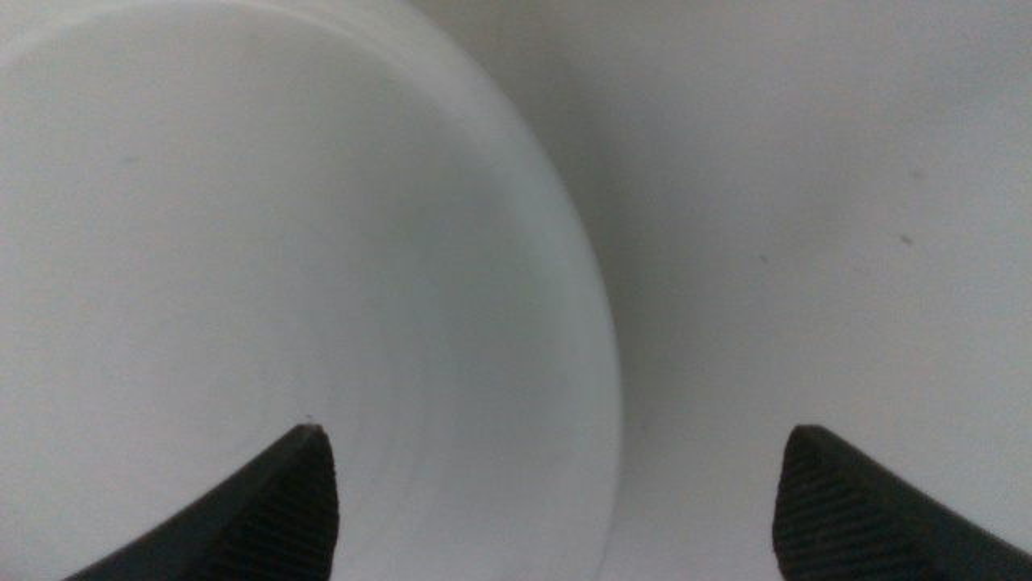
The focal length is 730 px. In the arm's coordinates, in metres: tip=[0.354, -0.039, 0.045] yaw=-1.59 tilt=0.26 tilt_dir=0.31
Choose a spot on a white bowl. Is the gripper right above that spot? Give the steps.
White bowl: at (276, 276)
Where the gripper would land: (558, 415)
Offset right in the picture ≈ -0.064 m
Offset up in the picture ≈ 0.032 m
Picture right, in the arm's axes = (cos(yaw), sin(yaw)) = (cos(-1.59), sin(-1.59)) = (-0.019, -1.000)
Picture up, in the arm's axes = (-sin(yaw), cos(yaw)) = (1.000, -0.019)
Move = offset right × picture right + offset up × picture up = -0.064 × (-0.019, -1.000) + 0.032 × (1.000, -0.019) = (0.033, 0.063) m
New position = tip + move = (0.354, -0.039) + (0.033, 0.063) = (0.387, 0.024) m
Distance to move = √(0.033² + 0.063²) = 0.071 m
Lined up (within 0.02 m)? 0.071 ≥ 0.02, so no
